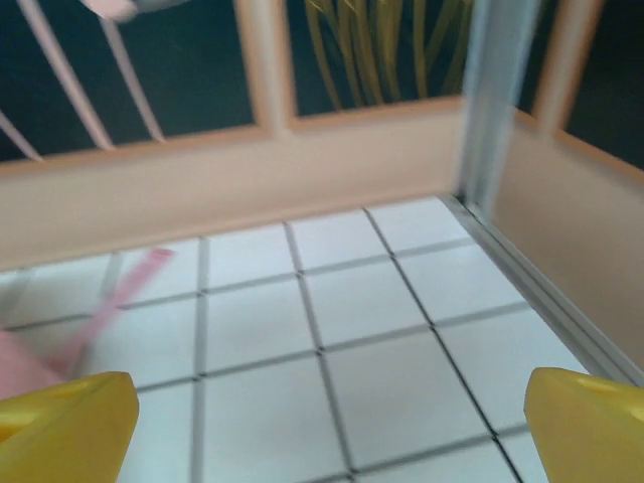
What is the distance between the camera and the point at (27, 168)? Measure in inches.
About 16.3 in from the camera.
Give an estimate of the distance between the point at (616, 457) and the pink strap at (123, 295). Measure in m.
Just about 0.420 m.
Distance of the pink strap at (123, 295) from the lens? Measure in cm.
Estimated at 40.2 cm.
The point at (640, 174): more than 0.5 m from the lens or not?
no
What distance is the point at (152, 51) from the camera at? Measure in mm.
Roughly 381 mm.
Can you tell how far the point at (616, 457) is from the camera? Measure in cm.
The camera is 6.6 cm from the point at (616, 457).
